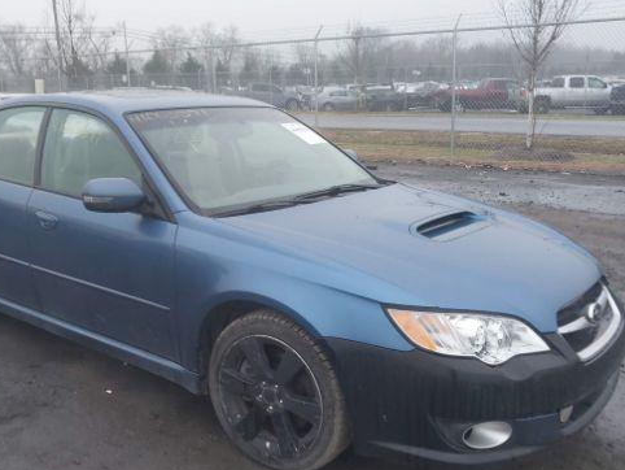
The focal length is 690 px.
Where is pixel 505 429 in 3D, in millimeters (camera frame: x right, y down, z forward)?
(715, 722, 2599)

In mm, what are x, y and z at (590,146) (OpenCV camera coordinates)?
(5897, -1880, 15136)

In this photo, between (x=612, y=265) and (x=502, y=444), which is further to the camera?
(x=612, y=265)

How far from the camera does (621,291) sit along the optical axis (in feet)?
17.8

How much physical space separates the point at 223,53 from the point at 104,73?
6.22 m

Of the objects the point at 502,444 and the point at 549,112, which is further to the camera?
the point at 549,112

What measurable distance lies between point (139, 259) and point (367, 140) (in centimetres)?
1477

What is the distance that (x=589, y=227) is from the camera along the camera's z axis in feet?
25.0

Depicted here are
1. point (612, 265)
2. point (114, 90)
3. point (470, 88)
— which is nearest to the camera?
point (114, 90)

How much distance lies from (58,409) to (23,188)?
4.32ft

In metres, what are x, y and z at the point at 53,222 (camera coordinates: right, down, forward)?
(-1.41, -0.07, 3.70)

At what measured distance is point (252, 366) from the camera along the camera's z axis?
2.98 meters

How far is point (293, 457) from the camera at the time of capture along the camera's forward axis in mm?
2928

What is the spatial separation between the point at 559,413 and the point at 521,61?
1343 centimetres

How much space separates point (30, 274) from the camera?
392 cm

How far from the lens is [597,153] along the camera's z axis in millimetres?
14318

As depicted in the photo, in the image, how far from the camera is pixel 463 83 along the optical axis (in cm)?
1677

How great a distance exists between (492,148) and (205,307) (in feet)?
42.3

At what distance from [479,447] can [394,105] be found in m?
17.9

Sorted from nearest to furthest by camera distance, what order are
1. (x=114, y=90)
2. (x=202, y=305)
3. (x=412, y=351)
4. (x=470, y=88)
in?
(x=412, y=351), (x=202, y=305), (x=114, y=90), (x=470, y=88)

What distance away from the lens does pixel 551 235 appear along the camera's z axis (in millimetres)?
3597

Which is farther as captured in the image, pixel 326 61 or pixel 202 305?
pixel 326 61

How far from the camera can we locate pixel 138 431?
10.9ft
